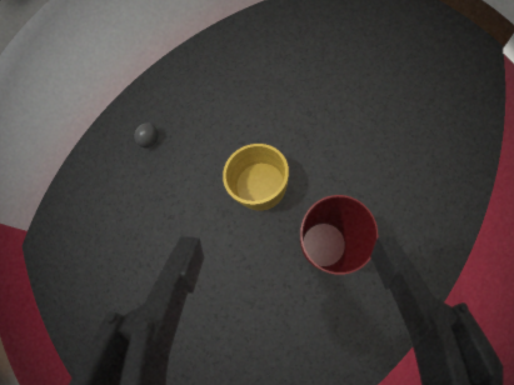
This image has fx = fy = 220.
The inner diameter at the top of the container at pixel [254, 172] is 0.064 m.
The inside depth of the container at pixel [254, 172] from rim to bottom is 0.036 m.
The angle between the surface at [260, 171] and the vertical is 90°.
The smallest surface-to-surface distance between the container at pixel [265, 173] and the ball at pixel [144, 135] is 0.150 m.
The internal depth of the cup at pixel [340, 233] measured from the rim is 0.089 m.
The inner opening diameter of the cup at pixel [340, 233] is 0.057 m.
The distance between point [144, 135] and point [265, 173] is 0.194 m.
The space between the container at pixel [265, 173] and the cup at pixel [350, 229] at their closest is 0.040 m.
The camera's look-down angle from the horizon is 69°.
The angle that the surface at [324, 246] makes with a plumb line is 90°.
